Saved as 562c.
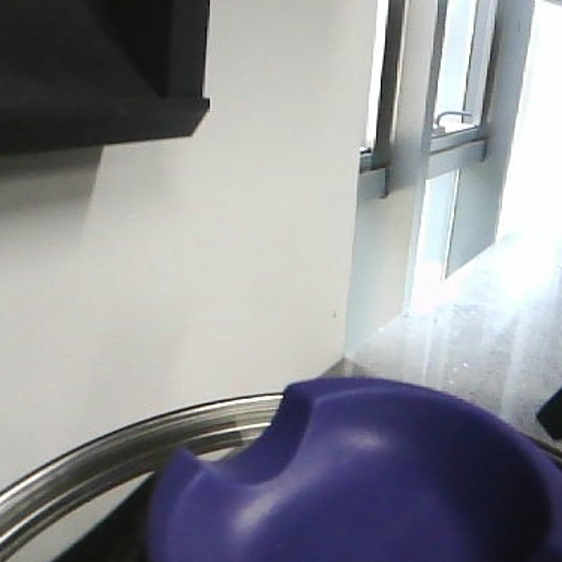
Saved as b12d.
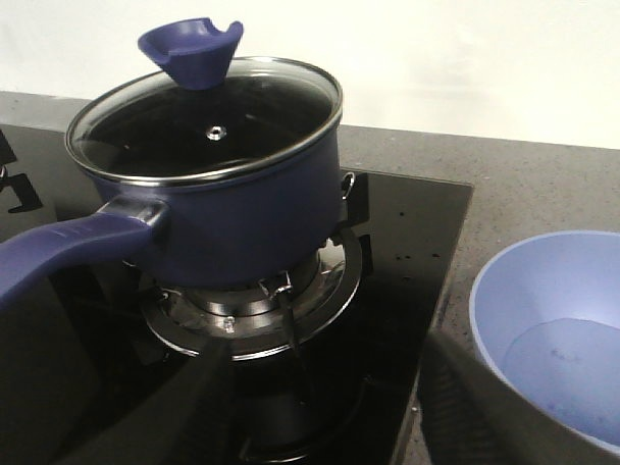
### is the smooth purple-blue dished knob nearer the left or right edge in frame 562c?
right

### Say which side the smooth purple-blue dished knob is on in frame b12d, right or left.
left

